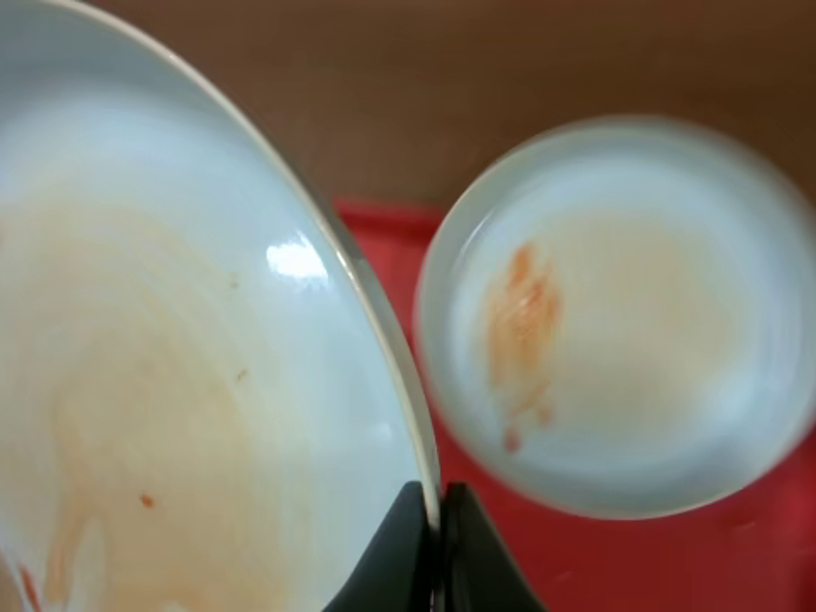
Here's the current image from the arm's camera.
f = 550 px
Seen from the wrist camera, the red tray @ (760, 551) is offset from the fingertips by 14.5 cm right.
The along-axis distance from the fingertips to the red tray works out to 10.6 cm.
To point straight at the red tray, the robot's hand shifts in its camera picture down.
